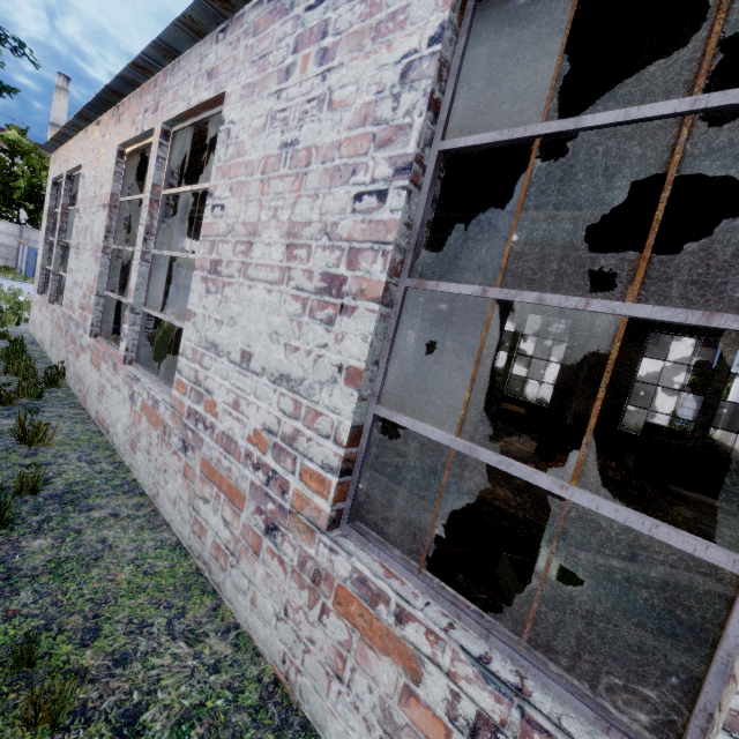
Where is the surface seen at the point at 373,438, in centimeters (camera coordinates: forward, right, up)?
(230, 3, -43)

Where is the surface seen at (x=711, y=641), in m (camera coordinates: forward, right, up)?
(2.42, 2.25, -1.78)

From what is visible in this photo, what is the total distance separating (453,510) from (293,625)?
3434 mm

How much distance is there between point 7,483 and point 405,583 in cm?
428

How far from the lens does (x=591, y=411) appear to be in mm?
11836

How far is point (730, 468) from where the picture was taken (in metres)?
8.98

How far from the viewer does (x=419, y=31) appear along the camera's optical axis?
2.06 m

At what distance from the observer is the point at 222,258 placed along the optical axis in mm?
3383

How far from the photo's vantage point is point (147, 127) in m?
5.05

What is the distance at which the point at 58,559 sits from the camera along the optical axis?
9.78ft

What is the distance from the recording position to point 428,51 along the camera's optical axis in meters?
2.01

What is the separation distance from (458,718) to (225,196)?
4.01 m

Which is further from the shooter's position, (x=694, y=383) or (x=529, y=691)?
(x=694, y=383)

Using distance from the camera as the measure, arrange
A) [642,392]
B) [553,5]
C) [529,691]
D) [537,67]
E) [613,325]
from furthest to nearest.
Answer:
1. [642,392]
2. [613,325]
3. [537,67]
4. [553,5]
5. [529,691]

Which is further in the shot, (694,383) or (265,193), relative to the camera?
(694,383)

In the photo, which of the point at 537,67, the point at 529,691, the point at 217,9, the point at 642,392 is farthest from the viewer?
the point at 642,392

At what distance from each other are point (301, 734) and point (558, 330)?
23565mm

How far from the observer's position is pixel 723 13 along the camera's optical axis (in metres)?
2.21

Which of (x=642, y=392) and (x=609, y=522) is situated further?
(x=642, y=392)

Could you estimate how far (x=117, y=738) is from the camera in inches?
76.5

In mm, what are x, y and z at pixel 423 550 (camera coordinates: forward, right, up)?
(3992, 580, -1952)

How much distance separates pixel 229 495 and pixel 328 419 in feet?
4.40

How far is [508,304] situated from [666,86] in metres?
2.67
